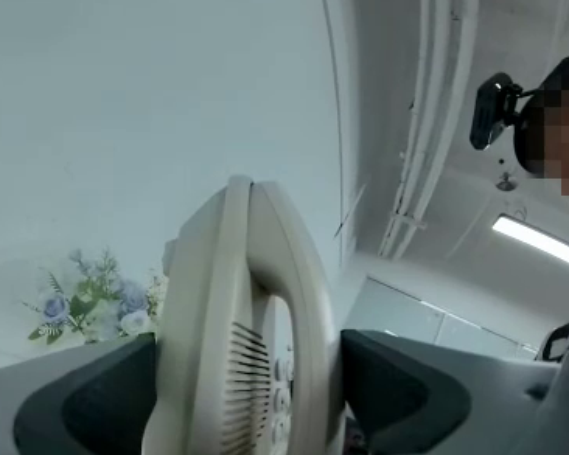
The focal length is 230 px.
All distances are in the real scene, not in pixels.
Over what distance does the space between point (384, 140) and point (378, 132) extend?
0.26m

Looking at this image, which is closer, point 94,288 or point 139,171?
point 94,288

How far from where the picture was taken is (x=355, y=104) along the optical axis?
1.30 meters

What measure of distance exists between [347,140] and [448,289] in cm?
250.2

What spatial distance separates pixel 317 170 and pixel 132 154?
0.90 meters

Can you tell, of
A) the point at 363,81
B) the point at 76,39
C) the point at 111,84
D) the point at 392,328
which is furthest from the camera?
the point at 392,328

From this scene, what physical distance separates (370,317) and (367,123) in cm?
213.5

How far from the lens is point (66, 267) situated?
0.956ft

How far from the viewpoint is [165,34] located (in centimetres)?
32.1

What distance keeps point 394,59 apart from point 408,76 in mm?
189

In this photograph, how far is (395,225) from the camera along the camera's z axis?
2409mm

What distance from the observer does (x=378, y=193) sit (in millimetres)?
2732

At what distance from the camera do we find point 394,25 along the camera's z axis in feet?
4.65

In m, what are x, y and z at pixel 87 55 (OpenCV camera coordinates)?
(-0.293, -0.268, 0.231)

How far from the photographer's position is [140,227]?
437 millimetres

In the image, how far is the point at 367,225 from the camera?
3130mm

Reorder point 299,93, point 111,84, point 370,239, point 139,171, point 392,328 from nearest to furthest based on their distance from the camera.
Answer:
point 111,84, point 139,171, point 299,93, point 392,328, point 370,239

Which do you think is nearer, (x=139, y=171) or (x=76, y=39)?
(x=76, y=39)

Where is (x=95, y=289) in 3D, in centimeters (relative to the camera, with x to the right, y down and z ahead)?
(-28.4, 10.0, 28.6)

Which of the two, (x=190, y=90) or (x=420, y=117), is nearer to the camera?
(x=190, y=90)

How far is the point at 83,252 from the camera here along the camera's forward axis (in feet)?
1.08

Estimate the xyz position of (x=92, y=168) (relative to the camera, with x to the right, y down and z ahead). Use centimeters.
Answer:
(-32.2, -9.9, 31.1)

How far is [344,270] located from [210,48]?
284.5 centimetres
